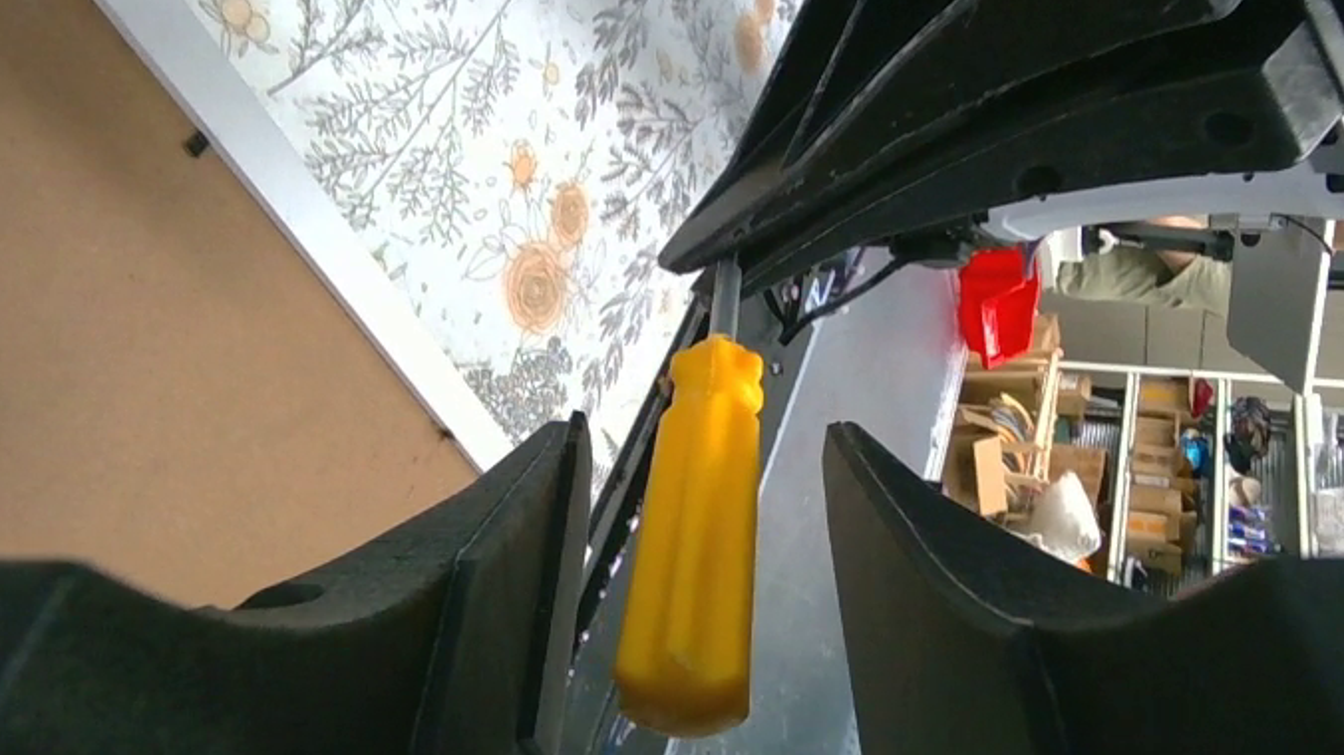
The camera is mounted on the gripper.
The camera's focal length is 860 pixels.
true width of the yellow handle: 0.6 in
